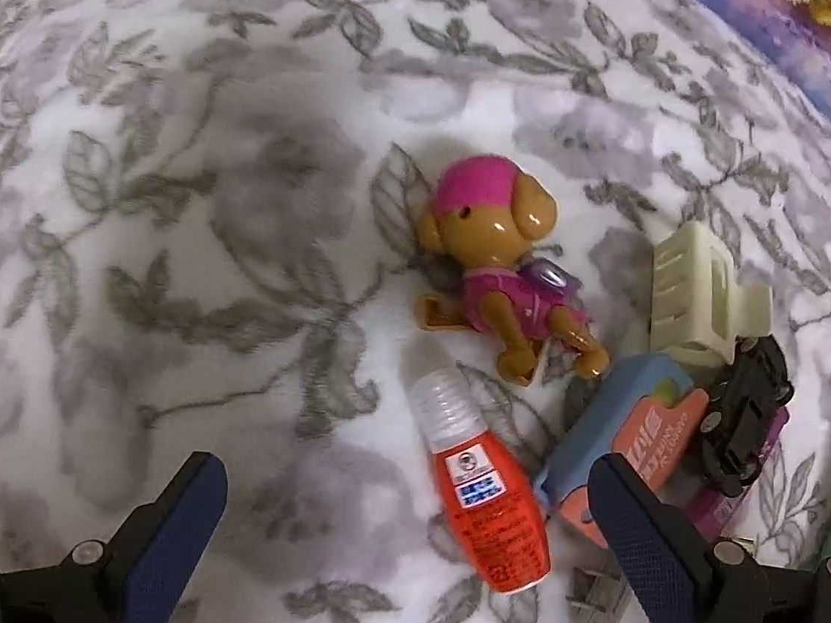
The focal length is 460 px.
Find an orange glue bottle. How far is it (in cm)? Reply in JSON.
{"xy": [494, 518], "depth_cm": 12.8}
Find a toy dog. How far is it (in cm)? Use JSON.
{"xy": [486, 216], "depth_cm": 13.7}
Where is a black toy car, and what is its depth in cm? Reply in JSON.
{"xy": [742, 424], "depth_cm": 13.5}
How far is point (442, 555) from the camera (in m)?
0.141
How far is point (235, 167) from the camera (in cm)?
16.6
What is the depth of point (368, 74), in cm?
17.4
